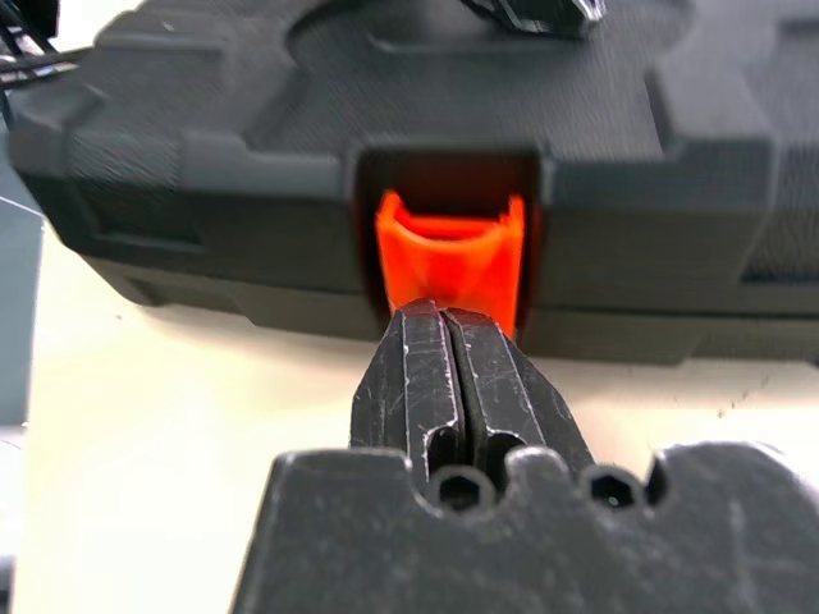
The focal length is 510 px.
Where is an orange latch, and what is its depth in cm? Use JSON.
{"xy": [449, 255], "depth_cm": 8.6}
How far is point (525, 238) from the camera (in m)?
0.10
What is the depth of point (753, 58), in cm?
10.2
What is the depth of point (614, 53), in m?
0.11
